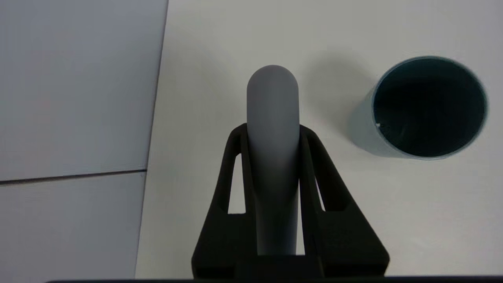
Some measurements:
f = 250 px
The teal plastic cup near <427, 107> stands 10.7 cm high.
